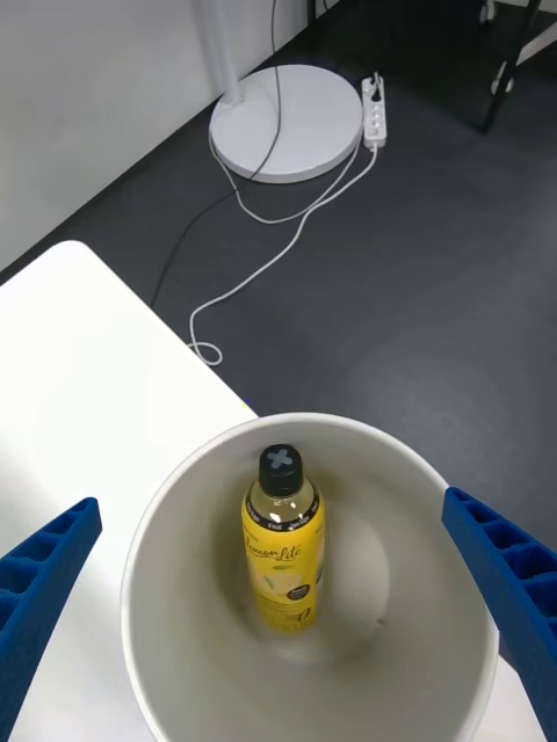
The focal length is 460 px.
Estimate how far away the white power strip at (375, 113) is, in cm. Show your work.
Physical span ≈ 7.9 cm
Edges: (364, 113), (386, 113)
Span in pixels = 386 - 364 = 22 px
Depth = focal length × physical span / span in pixels = 460 × 7.9 / 22 = 165.2 cm
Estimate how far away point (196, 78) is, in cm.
168.7
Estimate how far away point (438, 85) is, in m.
1.721
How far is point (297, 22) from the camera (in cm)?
186.8
